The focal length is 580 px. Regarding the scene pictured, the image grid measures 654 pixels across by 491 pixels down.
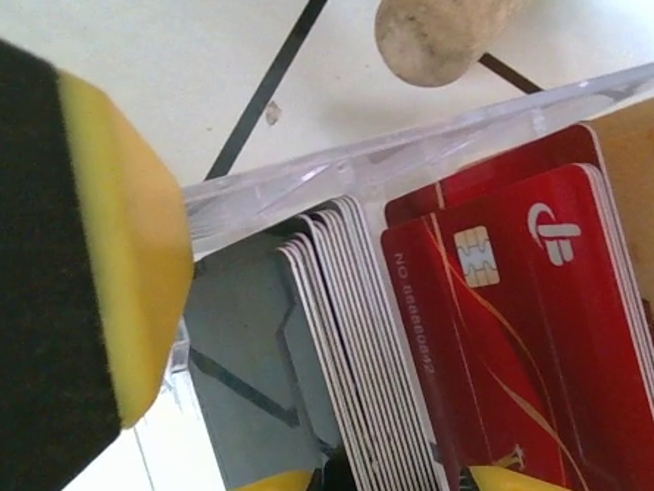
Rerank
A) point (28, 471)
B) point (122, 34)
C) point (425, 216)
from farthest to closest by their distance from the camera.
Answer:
1. point (122, 34)
2. point (425, 216)
3. point (28, 471)

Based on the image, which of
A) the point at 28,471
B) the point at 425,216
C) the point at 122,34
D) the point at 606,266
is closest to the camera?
the point at 28,471

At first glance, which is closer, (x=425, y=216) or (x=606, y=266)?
(x=606, y=266)

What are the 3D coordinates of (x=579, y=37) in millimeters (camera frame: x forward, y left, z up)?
(164, -72, 60)

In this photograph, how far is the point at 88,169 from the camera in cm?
5.6

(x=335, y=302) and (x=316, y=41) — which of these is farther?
(x=316, y=41)

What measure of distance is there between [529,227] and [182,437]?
0.300 feet

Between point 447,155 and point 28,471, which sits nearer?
point 28,471

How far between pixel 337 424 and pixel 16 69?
0.059 metres

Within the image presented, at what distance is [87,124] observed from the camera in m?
0.056

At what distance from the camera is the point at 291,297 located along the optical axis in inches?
3.41

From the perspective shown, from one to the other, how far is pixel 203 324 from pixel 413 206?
48 mm

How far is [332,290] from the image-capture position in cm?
8.6

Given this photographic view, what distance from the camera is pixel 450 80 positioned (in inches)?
4.59

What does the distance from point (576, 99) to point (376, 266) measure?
0.105m

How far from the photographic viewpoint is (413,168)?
0.152 meters

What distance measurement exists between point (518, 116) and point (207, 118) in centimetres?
8.2

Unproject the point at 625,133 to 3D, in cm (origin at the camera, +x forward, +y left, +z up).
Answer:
(9.6, -5.1, 1.9)

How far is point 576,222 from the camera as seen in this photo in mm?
87

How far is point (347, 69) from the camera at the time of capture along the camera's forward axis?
15.1 centimetres

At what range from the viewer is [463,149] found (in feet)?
0.506

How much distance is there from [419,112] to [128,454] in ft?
0.359

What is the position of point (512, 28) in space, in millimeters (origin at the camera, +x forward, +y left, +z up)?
(160, -51, 60)
